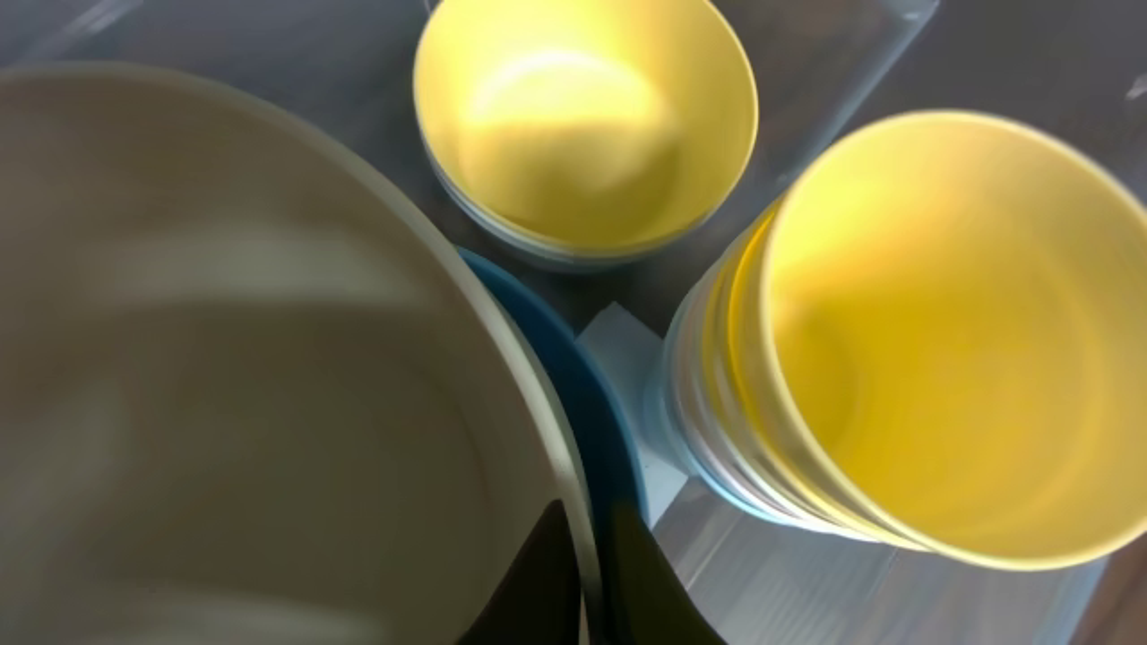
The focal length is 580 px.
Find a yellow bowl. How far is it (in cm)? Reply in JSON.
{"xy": [586, 95], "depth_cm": 23.9}
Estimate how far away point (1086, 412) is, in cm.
10.8
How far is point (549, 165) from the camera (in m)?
0.239
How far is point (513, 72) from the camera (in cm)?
22.9
